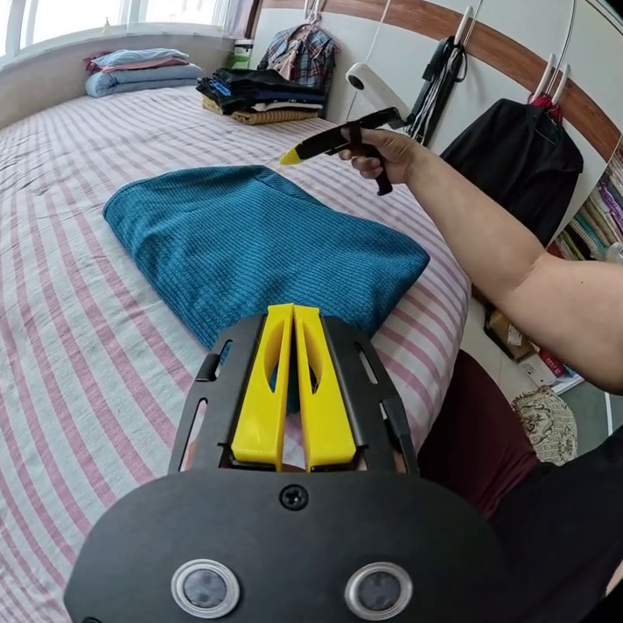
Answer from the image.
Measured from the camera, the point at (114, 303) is 0.203 m away.
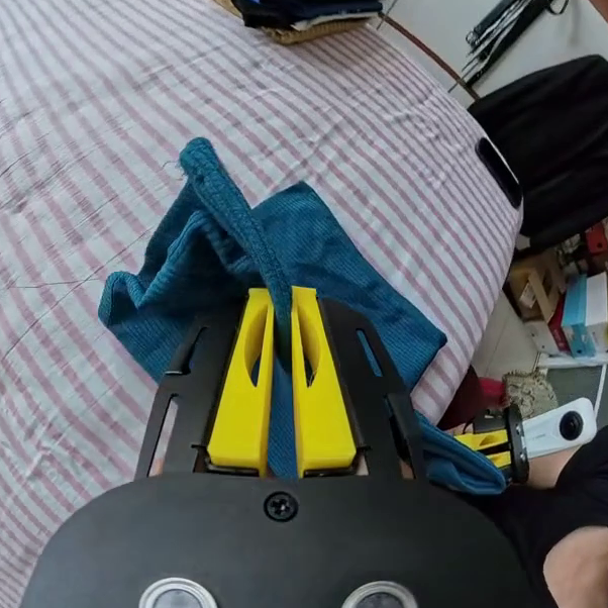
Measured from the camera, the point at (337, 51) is 0.522 m away.
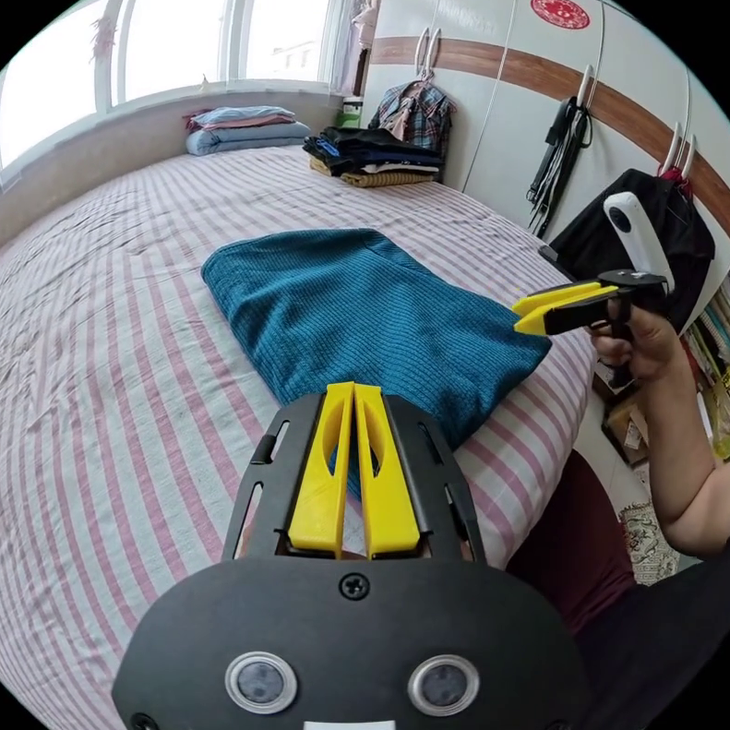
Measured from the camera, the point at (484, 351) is 0.253 m away.
